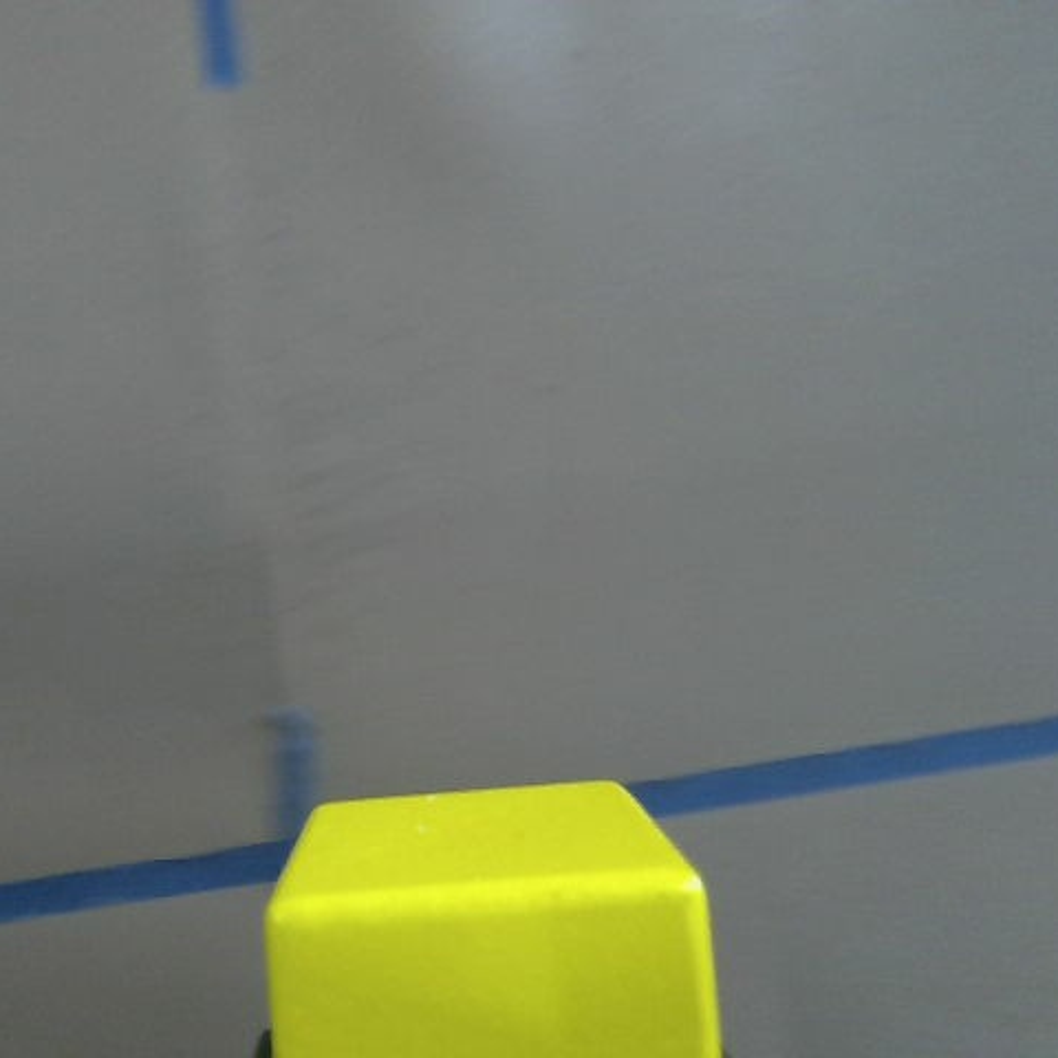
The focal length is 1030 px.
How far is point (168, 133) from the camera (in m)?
0.276
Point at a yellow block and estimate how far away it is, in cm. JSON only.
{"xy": [530, 920], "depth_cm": 11.5}
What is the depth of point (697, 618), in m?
0.265
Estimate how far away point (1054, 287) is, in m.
0.273
